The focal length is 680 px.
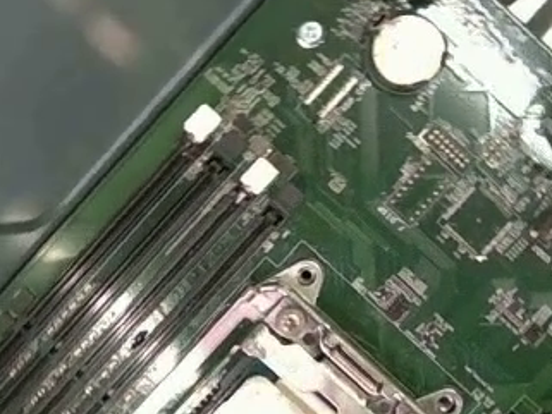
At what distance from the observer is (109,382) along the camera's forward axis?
0.660 feet

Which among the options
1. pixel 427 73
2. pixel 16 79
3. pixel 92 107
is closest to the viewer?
pixel 16 79

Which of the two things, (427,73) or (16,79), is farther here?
(427,73)

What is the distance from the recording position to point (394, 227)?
0.660ft

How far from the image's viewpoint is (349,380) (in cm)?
19.6

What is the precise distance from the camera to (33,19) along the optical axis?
0.339 ft

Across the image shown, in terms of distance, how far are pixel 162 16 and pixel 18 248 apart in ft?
0.271

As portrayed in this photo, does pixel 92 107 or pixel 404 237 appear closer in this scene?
pixel 92 107

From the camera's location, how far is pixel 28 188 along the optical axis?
0.528 ft

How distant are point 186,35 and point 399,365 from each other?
0.368 ft

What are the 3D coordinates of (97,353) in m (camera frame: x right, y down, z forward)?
(-0.053, 0.043, 0.201)

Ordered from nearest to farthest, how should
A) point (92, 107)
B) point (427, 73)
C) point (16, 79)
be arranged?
1. point (16, 79)
2. point (92, 107)
3. point (427, 73)

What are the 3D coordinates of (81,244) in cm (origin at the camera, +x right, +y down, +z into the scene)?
(-5.8, 1.1, 20.1)

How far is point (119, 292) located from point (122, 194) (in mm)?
29

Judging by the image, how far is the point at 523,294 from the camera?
0.201 m

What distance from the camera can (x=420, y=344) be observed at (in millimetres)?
202

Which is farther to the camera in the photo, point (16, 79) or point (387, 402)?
point (387, 402)

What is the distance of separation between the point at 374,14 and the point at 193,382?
12.0 cm

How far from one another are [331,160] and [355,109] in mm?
17

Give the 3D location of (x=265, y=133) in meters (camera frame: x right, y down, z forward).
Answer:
(-0.003, -0.022, 0.201)

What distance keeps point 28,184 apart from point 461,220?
0.121 m

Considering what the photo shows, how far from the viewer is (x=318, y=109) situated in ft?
0.659

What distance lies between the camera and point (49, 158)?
158mm
